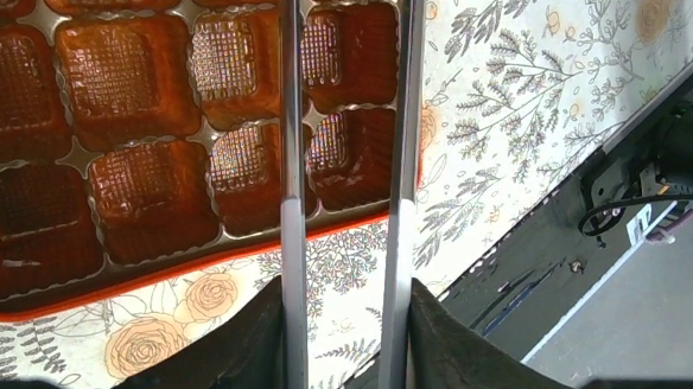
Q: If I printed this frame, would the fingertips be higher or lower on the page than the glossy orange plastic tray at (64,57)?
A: The fingertips are lower in the frame.
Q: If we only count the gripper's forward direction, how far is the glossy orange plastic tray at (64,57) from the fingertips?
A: Looks like 6.5 cm.
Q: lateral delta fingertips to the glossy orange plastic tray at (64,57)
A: 9.3 cm left or so.
